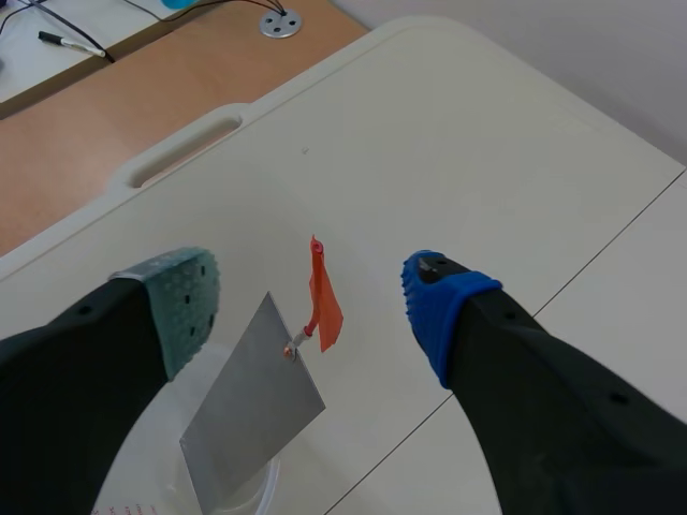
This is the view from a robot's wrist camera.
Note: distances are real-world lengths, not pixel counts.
distance from the spot at pixel 362,378 to the spot at pixel 30,216 is roughly 57.2cm
The spot at pixel 671,117 and the spot at pixel 248,464 sit about 51.3cm from each other.
The distance from the camera to the spot at pixel 671,117 comes out to 43.2cm.
The depth of the spot at pixel 376,319 is 26.9cm.
When the spot at pixel 362,378 and the spot at pixel 30,216 are compared by camera distance, the farther is the spot at pixel 30,216.
